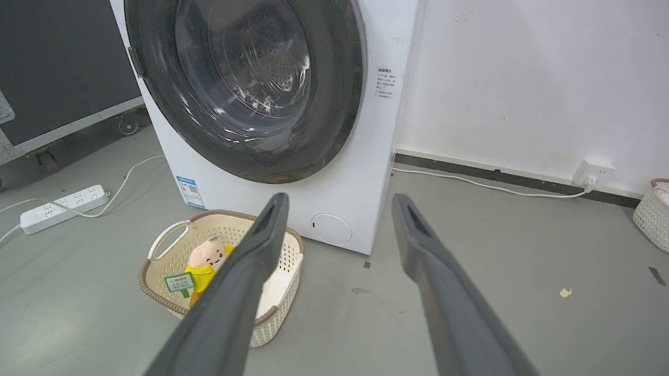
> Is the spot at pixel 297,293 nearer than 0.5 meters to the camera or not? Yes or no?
no
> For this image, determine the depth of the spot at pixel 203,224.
Estimated at 0.621 meters.
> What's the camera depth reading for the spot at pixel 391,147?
Somewhere near 0.484 meters.
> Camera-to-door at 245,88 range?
Somewhere near 0.572 meters.
